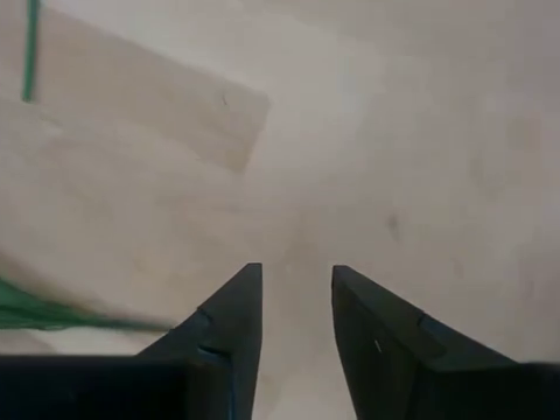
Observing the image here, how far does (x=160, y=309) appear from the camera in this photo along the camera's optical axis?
258 millimetres

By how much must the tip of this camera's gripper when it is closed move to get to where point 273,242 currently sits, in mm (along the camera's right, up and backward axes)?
(-10, 0, -124)

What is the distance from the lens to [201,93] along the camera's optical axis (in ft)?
0.763

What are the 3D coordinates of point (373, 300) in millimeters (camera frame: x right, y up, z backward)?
(20, -20, -82)

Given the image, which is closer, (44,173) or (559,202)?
(559,202)

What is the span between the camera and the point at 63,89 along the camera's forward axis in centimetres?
25.5

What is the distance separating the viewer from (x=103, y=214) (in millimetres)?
260

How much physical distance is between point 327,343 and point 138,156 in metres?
0.171

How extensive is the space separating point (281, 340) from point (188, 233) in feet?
0.299

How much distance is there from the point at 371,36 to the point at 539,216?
129 millimetres

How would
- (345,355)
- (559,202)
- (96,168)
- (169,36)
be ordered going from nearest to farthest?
(345,355)
(559,202)
(169,36)
(96,168)

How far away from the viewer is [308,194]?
225 mm

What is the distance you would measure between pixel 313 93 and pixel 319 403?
190mm

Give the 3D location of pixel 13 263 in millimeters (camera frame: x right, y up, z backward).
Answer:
(-210, -42, -285)

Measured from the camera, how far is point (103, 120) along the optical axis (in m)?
0.251

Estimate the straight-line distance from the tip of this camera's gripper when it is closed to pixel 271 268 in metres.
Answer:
0.128

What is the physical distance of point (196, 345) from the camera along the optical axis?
6.0 cm

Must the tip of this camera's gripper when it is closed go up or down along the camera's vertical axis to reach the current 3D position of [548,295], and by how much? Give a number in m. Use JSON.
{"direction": "down", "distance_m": 0.025}

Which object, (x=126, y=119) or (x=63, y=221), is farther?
(x=63, y=221)

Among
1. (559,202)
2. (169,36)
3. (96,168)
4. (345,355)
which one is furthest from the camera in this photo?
(96,168)

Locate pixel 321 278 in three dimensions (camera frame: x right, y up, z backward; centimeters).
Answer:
(2.5, -4.1, -22.9)

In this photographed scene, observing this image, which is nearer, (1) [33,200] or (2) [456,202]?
(2) [456,202]

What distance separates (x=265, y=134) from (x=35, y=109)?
0.173 metres

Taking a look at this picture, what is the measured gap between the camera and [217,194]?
0.238 m

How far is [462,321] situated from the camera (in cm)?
21.4

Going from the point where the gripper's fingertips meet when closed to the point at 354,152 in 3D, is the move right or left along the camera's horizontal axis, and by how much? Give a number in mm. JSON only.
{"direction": "right", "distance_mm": 36}

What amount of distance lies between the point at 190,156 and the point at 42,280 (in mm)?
159
